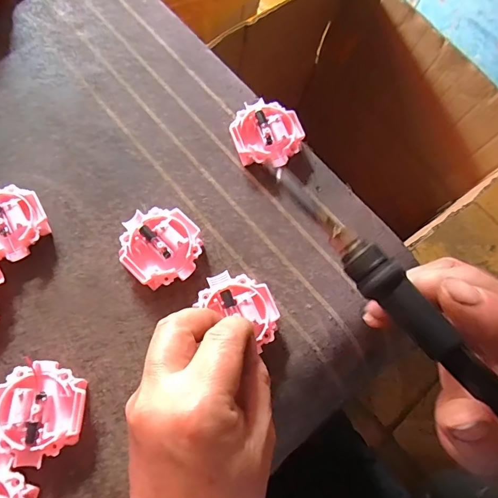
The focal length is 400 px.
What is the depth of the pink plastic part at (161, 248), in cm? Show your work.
Opposite edges: (118, 251), (202, 251)
Actual size ≈ 5.7 cm
Size in pixels = 202 - 118 = 84 px
Distance from the camera = focal length · actual size / size in pixels = 400 · 5.7 / 84 = 27.1 cm
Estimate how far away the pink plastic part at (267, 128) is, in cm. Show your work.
Opposite edges: (229, 132), (305, 132)
Actual size ≈ 5.7 cm
Size in pixels = 305 - 229 = 76 px
Distance from the camera = focal length · actual size / size in pixels = 400 · 5.7 / 76 = 30.0 cm
